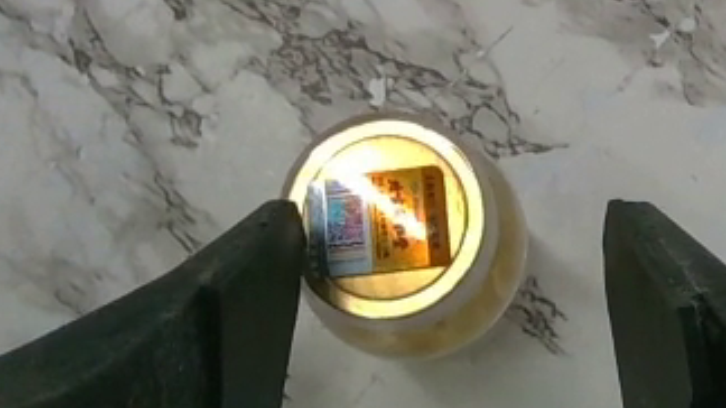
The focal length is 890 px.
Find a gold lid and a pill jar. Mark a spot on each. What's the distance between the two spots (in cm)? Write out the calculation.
Gold lid: pixel (386, 193), depth ≈ 15.6 cm
Pill jar: pixel (415, 229), depth ≈ 15.4 cm
Offset in the image plane ≈ 0.8 cm
Depth offset = 15.6 - 15.4 = 0.2 cm
Distance = √(offset in the image plane² + depth offset²) = √(0.8² + 0.2²) = 0.8 cm
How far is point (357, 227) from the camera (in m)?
0.154
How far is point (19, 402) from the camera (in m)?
0.068
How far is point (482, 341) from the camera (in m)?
0.243
